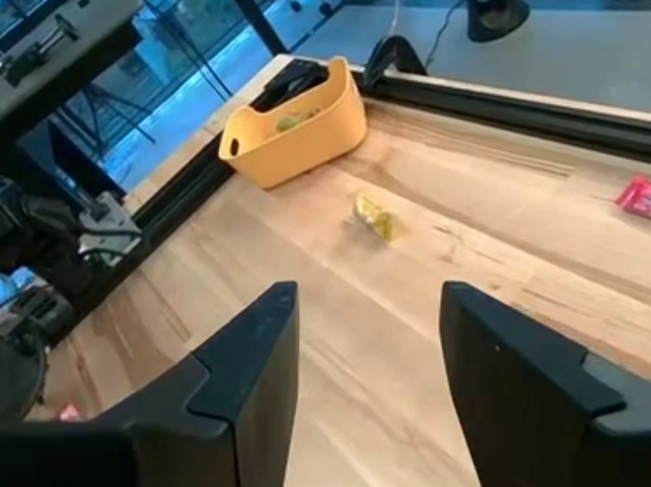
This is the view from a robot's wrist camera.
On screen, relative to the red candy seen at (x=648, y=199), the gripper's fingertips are lower.
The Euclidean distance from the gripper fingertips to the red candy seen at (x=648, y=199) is 12 inches.
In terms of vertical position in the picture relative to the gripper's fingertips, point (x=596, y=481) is further down.
